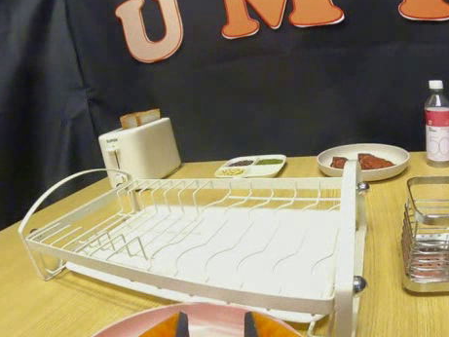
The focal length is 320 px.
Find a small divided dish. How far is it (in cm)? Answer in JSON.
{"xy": [251, 166], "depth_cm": 72.6}
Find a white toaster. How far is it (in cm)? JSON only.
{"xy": [140, 147], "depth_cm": 71.4}
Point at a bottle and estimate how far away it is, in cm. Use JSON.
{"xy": [438, 125], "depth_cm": 49.0}
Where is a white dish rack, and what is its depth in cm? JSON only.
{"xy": [201, 242], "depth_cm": 42.5}
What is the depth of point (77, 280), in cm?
39.2
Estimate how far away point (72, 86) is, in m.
1.075
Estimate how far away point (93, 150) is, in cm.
114.8
